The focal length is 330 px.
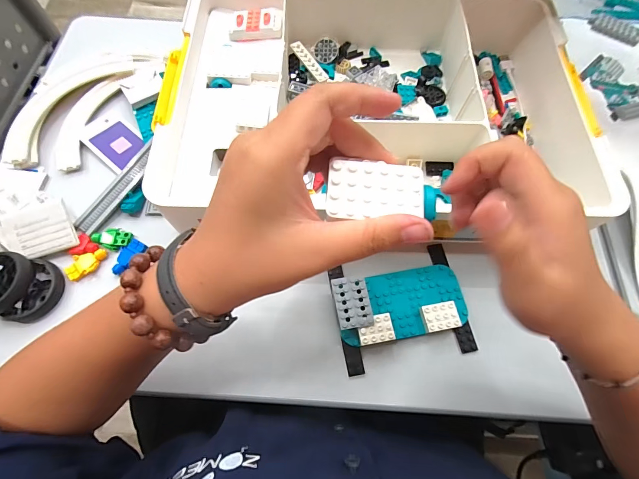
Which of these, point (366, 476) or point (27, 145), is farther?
point (27, 145)

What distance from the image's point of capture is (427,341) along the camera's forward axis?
31.5 cm

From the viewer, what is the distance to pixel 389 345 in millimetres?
313

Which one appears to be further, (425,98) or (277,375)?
(425,98)

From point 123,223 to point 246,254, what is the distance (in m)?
0.278

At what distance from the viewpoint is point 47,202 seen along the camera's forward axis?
0.341m

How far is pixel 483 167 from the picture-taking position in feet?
0.554

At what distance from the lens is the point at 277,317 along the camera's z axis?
324 mm

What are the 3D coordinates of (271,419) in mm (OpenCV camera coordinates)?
(-40, 151, 275)

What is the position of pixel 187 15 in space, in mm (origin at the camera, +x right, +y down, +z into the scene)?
(-148, -253, 371)

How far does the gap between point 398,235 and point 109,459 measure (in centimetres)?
24.8

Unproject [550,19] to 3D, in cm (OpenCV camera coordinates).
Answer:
(27.0, -25.7, 38.5)

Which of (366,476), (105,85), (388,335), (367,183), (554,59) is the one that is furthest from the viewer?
(105,85)

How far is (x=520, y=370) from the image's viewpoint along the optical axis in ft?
1.013

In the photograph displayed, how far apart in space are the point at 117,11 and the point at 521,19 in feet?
6.020

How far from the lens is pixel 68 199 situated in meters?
0.362

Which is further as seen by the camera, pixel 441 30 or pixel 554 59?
pixel 441 30

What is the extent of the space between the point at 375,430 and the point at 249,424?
0.368ft

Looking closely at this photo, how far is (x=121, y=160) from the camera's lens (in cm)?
38.8

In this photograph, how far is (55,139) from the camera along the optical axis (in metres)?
0.393

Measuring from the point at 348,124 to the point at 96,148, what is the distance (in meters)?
0.363

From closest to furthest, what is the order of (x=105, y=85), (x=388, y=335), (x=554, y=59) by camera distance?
1. (x=388, y=335)
2. (x=554, y=59)
3. (x=105, y=85)

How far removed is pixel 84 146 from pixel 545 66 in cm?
55.0
